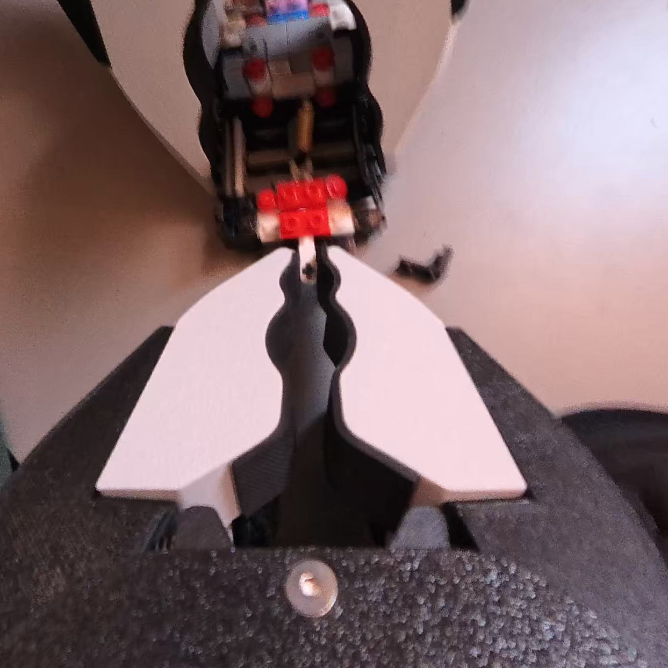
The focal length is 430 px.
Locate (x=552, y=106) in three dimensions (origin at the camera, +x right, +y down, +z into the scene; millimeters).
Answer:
(81, -87, 159)

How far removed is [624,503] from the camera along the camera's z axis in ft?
0.22

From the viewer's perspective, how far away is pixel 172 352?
88 millimetres

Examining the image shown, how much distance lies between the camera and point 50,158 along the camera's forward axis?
0.17m

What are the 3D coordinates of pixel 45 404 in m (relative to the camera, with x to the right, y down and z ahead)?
(-0.103, 0.024, 0.151)

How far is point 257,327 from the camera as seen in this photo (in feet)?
0.31

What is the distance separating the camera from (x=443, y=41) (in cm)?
10.5

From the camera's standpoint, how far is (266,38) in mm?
143

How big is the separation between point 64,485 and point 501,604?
60mm

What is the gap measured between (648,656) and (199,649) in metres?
0.05

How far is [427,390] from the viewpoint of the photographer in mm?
83

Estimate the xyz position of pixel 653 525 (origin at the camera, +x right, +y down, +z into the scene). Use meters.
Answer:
(0.080, 0.047, 0.121)

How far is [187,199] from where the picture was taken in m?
0.16

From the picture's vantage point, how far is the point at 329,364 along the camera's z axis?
0.15 m
